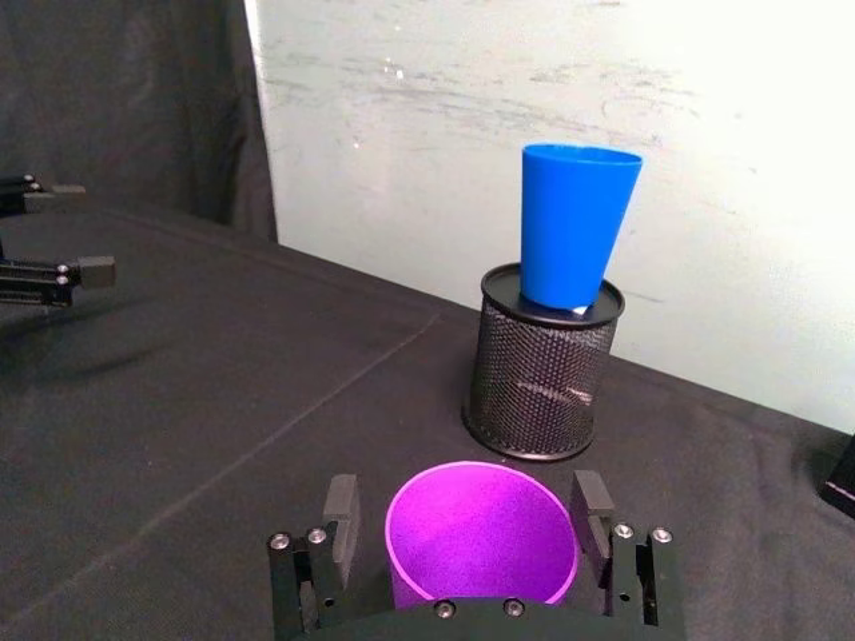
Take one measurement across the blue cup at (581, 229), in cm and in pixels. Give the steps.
True span ≈ 5.1 cm
Endpoints: (521, 217), (617, 236)
Apparent span = √((617 − 521)² + (236 − 217)²) = 98 px
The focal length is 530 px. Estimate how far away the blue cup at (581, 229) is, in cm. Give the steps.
Distance from the camera = focal length × true span / apparent span = 530 × 5.1 / 98 = 27.6 cm
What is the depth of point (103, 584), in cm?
22.9
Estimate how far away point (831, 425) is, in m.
0.608
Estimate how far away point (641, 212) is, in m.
0.642
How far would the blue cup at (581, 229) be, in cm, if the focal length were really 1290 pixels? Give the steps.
Distance from the camera = focal length × true span / apparent span = 1290 × 5.1 / 98 = 67.1 cm
